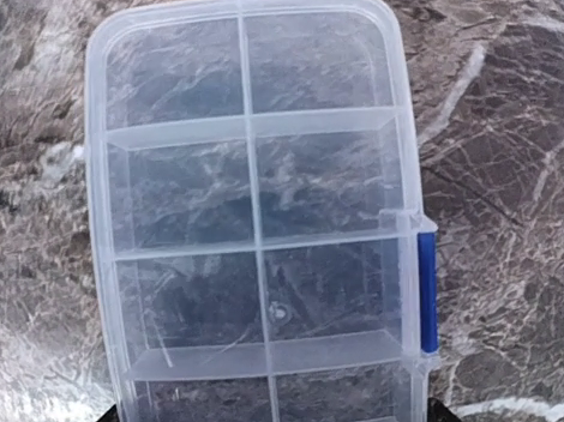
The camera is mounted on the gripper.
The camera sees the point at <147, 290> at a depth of 3.7 inches.
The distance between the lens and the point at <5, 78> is 3.7 inches.
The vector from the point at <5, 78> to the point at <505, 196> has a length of 5.6 inches.
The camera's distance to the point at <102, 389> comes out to 3.7 inches.
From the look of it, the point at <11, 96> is 3.7 inches from the camera.
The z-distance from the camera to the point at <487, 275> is 3.9 inches.
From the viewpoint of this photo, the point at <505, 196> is 3.9 inches away.
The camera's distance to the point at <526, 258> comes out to 3.9 inches.
